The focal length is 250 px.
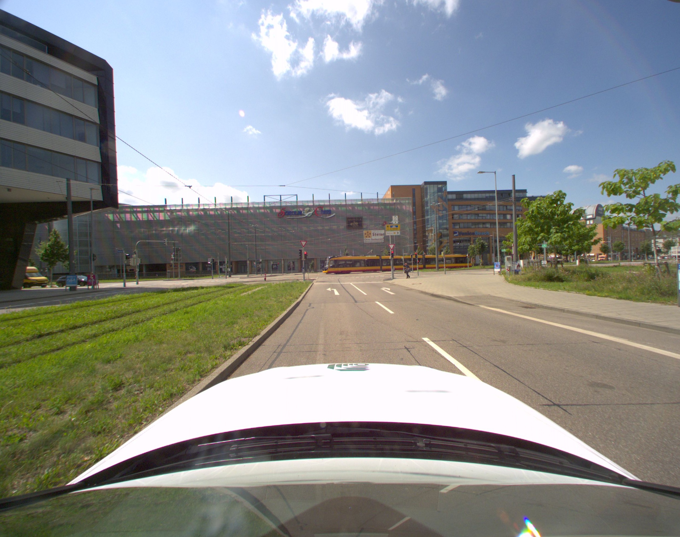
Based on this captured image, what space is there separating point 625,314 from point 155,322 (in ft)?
41.6

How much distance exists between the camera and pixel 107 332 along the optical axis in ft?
20.0

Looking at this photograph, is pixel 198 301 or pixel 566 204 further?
pixel 566 204

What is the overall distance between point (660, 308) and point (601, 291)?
3036 millimetres

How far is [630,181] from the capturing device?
10.3 m

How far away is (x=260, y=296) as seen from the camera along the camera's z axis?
13.1 m

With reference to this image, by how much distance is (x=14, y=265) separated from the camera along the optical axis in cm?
2431

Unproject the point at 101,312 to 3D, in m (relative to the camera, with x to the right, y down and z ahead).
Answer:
(-8.26, 1.54, 8.63)

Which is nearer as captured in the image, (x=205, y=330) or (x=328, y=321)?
(x=205, y=330)

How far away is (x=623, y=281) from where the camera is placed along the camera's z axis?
10.1 meters

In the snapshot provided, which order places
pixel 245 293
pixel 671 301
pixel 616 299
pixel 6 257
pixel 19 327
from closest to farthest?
pixel 19 327
pixel 671 301
pixel 616 299
pixel 245 293
pixel 6 257

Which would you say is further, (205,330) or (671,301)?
(671,301)

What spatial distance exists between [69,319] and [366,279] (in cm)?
2412

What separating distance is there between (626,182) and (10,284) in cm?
4589

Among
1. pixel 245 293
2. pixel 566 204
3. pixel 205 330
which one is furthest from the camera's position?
pixel 566 204

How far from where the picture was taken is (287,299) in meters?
11.7

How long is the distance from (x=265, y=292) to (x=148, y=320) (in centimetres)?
817

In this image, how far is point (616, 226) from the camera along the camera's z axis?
10.8 metres

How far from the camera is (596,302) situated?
8601mm

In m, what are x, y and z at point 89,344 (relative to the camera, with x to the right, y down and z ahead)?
(-4.86, 1.45, 4.84)

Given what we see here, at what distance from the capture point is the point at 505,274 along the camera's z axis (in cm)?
2363

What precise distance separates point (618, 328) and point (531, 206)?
1405cm

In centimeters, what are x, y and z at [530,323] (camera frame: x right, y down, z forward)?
(477, 144, 651)
